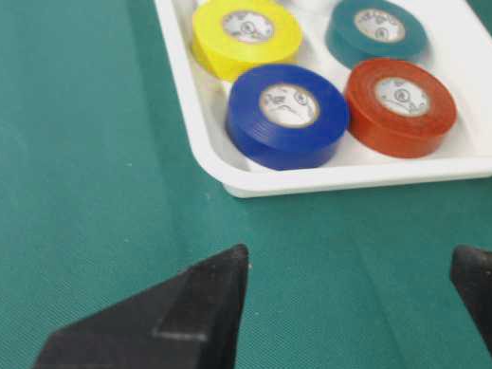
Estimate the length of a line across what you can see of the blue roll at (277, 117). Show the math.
Physical size ≈ 7.4 cm
Edges: (227, 117), (348, 117)
Size in pixels = 348 - 227 = 121 px
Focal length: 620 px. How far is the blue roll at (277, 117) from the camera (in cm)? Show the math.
Depth = focal length · physical size / size in pixels = 620 · 7.4 / 121 = 37.9 cm
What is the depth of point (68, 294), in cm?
30.4
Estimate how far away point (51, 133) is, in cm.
36.4
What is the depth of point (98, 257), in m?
0.319
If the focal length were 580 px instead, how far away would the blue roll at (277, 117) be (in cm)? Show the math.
Depth = focal length · physical size / size in pixels = 580 · 7.4 / 121 = 35.5 cm
